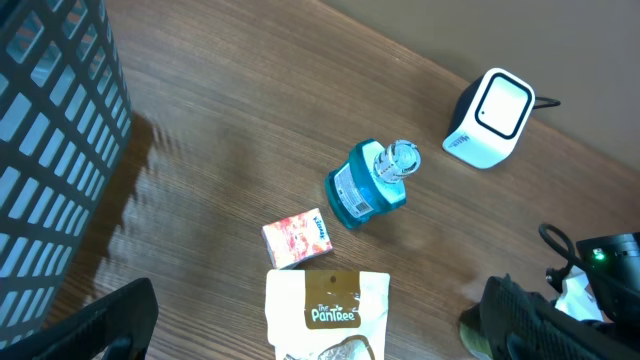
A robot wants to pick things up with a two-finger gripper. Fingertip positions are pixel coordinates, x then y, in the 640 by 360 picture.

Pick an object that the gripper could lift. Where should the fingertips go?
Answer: [[373, 133], [424, 182]]

